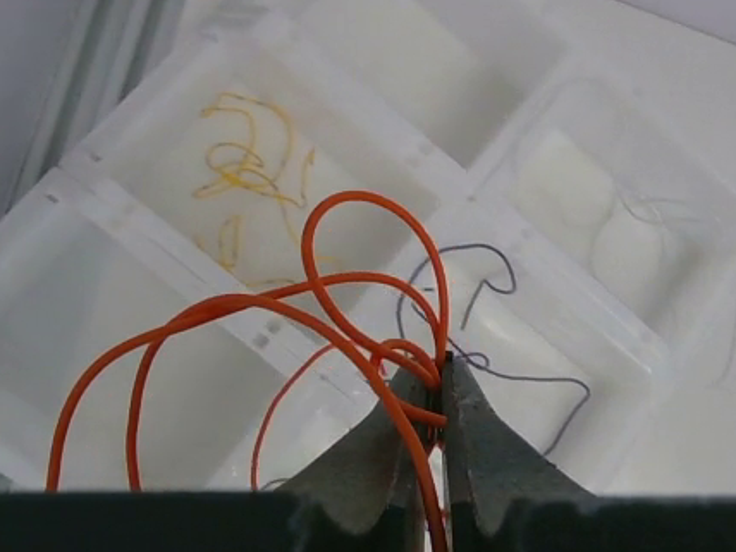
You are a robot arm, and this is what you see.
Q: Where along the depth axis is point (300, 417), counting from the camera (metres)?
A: 0.330 m
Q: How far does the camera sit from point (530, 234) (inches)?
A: 14.1 in
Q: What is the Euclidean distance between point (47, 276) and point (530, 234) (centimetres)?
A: 27.2 cm
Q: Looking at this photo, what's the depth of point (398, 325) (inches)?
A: 13.8 in
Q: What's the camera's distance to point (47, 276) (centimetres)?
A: 40.0 cm
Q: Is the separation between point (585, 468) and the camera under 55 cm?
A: Yes
